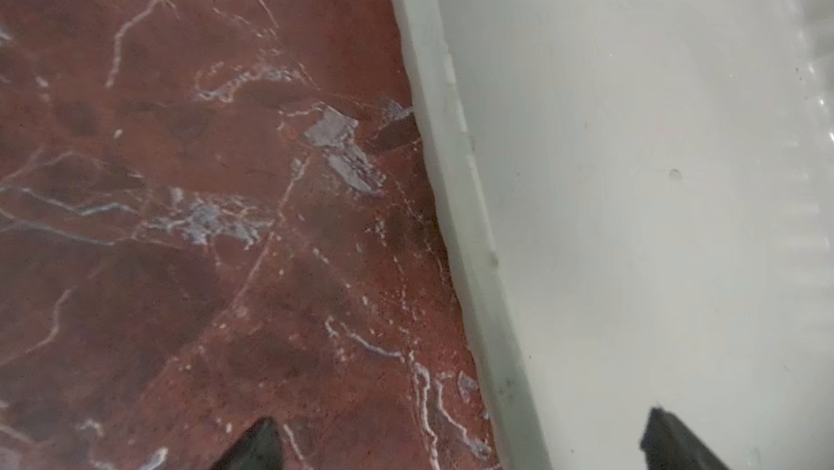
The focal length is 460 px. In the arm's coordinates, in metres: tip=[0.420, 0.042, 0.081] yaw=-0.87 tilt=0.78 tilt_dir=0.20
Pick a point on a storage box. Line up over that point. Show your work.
Storage box: at (627, 117)
Where the gripper would land: (381, 372)
Offset right in the image: about 0.110 m
Offset up in the image: about 0.093 m
Image right, in the arm's axes = (cos(yaw), sin(yaw)) = (cos(-0.87), sin(-0.87)) = (0.645, -0.764)
Image up, in the arm's axes = (-sin(yaw), cos(yaw)) = (0.764, 0.645)
Move = offset right * image right + offset up * image up = 0.110 * (0.645, -0.764) + 0.093 * (0.764, 0.645) = (0.142, -0.024) m
Target = tip + move = (0.420, 0.042) + (0.142, -0.024) = (0.562, 0.018) m
Length of the move = sqrt(0.142^2 + (-0.024)^2) = 0.144 m
Lined up before moving (within 0.02 m)? 0.144 >= 0.02, so no
